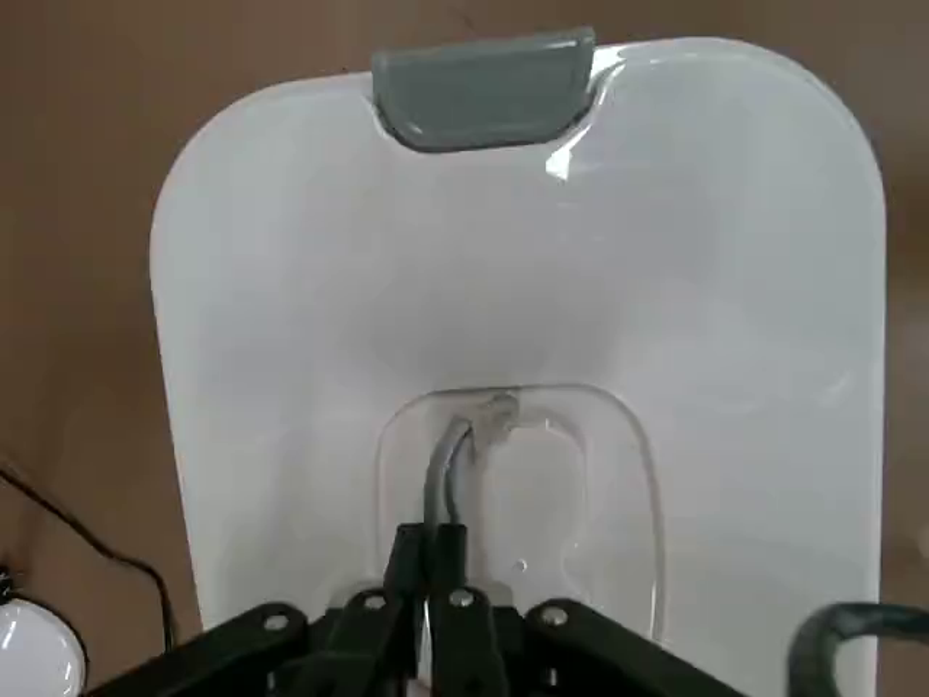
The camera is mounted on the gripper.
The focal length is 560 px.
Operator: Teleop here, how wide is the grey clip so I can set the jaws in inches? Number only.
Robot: 1.1
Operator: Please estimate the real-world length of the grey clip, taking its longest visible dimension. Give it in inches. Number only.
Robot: 2.3
